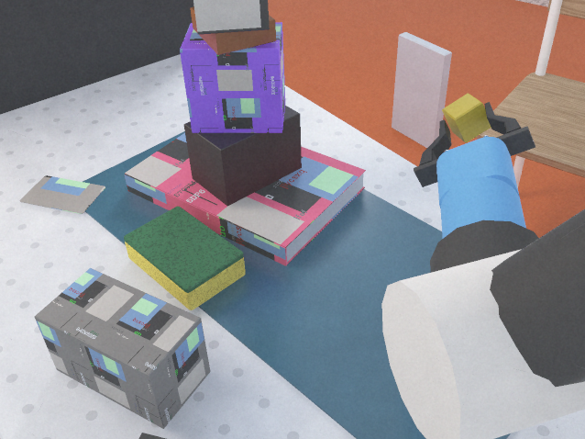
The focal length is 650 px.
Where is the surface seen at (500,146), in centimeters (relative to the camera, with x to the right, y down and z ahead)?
(16.8, -5.9, 52.5)

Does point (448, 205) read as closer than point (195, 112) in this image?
Yes

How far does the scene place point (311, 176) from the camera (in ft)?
2.444

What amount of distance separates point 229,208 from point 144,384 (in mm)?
252

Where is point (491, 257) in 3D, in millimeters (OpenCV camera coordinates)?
(124, 24, 403)

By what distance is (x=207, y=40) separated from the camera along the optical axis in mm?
626

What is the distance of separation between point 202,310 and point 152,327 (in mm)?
112

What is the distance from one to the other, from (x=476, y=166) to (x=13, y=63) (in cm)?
68.5

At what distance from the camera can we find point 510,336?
35.4cm

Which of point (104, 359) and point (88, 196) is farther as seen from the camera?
point (88, 196)

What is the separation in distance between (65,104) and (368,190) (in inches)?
18.72

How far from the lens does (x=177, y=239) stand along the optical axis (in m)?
0.660

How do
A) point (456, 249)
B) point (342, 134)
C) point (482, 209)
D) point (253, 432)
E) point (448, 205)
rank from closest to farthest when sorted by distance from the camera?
point (456, 249), point (482, 209), point (448, 205), point (253, 432), point (342, 134)

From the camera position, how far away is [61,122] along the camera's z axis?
90.8 centimetres

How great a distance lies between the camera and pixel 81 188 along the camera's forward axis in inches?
30.79

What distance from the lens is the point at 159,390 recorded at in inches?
19.87

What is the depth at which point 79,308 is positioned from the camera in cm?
53.8
